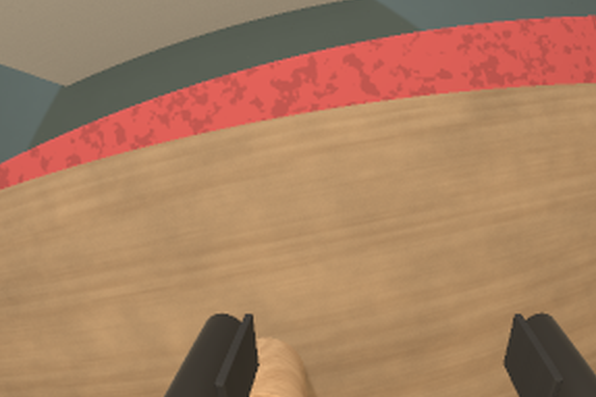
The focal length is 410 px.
Q: How much should the end effector move right or left, up or down, and forward or back to get to the spot at pixel column 121, row 337?
(A) left by 7 in, down by 3 in, forward by 4 in
(B) left by 7 in, up by 3 in, forward by 4 in
(C) right by 7 in, down by 3 in, forward by 4 in
(D) right by 7 in, up by 3 in, forward by 4 in
A: A
Q: How much should the end effector move right or left, up or down, and forward or back to get to the spot at pixel column 449, row 366?
(A) right by 3 in, up by 5 in, forward by 6 in
(B) left by 3 in, up by 5 in, forward by 6 in
(C) right by 3 in, down by 5 in, forward by 6 in
(D) left by 3 in, down by 5 in, forward by 6 in
A: C
